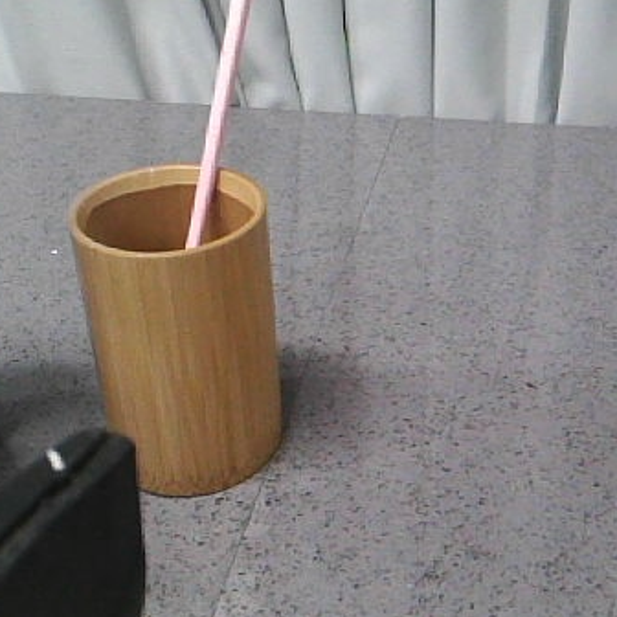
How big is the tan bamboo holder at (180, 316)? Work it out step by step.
Real size ≈ 15.0 cm
Edges: (164, 166), (191, 495)
Size in the image = √((191 - 164)² + (495 - 166)²) = 330 px
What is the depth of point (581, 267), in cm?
58.8
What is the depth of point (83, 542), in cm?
9.9
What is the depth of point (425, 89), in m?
0.796
